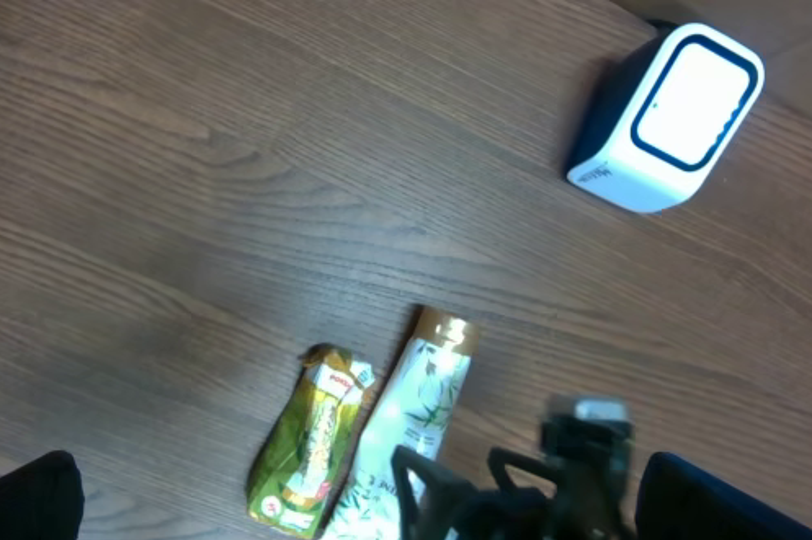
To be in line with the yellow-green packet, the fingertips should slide 3.7 cm left.
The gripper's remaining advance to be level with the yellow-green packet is 21.8 cm.
